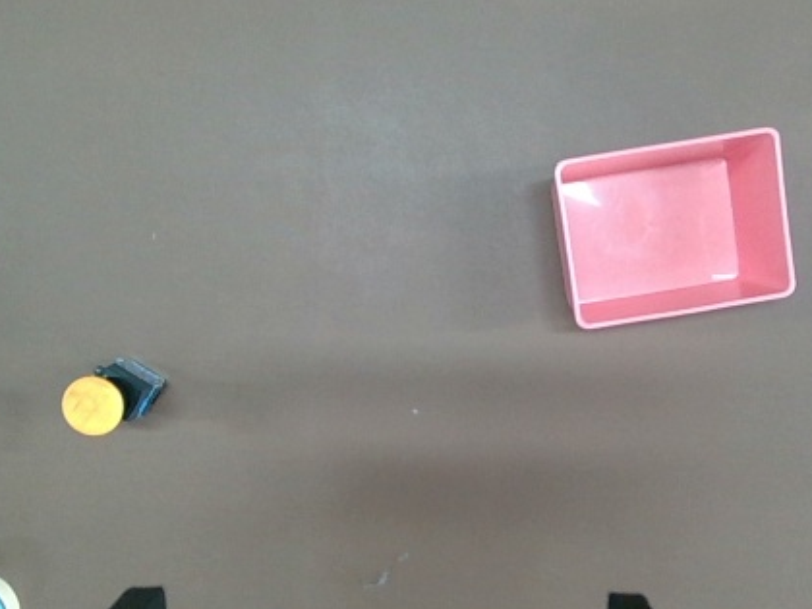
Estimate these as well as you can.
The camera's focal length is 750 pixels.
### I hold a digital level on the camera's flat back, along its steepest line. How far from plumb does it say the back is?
85°

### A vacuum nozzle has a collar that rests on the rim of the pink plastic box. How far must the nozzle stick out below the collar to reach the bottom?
6.4 cm

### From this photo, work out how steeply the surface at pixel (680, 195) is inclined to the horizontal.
1°

